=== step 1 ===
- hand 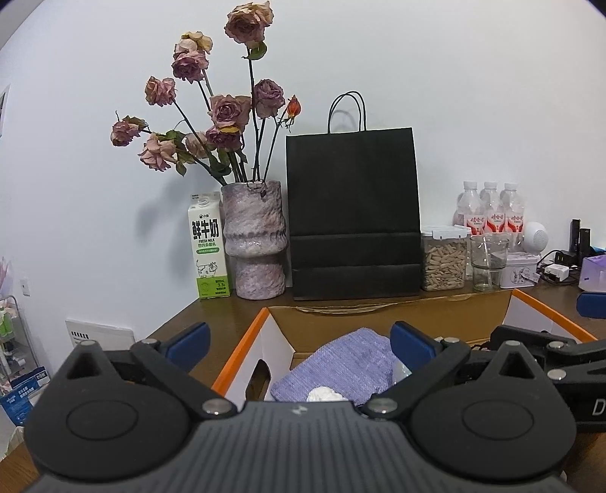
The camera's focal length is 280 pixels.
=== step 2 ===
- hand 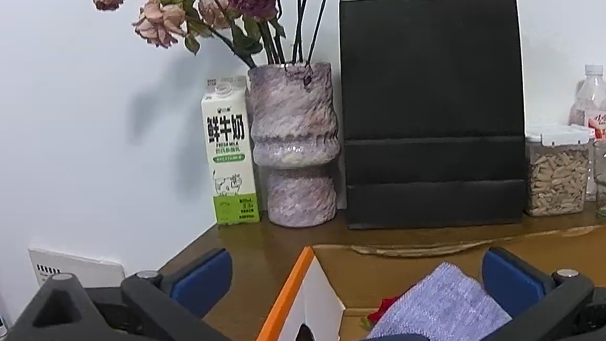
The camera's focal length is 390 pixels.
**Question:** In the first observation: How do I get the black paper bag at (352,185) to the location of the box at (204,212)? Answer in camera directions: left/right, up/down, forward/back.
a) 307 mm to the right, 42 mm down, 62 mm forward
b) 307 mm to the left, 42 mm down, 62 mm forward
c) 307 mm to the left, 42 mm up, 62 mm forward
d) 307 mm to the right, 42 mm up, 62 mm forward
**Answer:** b) 307 mm to the left, 42 mm down, 62 mm forward

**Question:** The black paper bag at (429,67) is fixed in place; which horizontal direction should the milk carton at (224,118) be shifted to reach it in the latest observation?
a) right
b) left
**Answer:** a) right

